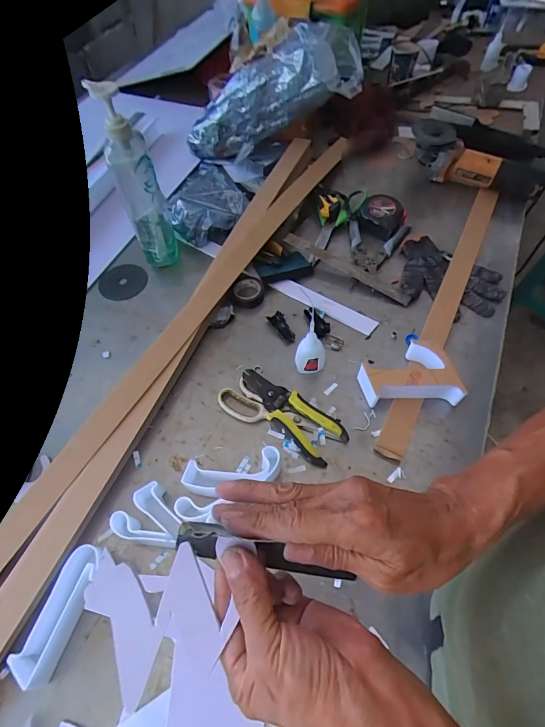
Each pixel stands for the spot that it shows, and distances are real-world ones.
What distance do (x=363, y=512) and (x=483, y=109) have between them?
1.11 m

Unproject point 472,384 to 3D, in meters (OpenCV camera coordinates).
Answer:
(0.294, 0.031, 0.566)

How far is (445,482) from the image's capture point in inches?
11.39

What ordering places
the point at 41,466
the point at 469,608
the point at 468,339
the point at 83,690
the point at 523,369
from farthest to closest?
the point at 523,369
the point at 468,339
the point at 41,466
the point at 83,690
the point at 469,608

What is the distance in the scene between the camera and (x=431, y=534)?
0.790 feet

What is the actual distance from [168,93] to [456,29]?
89.5cm

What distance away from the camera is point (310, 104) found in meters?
0.78

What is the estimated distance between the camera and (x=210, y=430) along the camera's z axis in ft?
1.81

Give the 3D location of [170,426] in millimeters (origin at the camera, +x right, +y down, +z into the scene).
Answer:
(-148, 92, 559)

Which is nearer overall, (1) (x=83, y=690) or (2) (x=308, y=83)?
(1) (x=83, y=690)

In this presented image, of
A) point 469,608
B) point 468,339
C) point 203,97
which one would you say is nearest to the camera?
point 469,608

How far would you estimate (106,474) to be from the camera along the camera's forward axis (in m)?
0.52

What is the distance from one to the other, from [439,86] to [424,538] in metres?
1.17

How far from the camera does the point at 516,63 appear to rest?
3.307 ft

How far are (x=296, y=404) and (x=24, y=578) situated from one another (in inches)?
15.66

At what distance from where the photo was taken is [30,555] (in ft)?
1.56

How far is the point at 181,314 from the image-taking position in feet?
2.14

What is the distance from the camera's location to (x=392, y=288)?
2.201ft

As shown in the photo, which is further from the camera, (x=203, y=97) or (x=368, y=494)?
(x=203, y=97)

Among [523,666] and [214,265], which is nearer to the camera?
[523,666]

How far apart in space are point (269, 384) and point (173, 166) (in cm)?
75.0

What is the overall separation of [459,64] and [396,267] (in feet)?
2.60

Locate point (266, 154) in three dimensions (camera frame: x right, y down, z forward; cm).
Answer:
(-1.3, -48.4, 89.3)
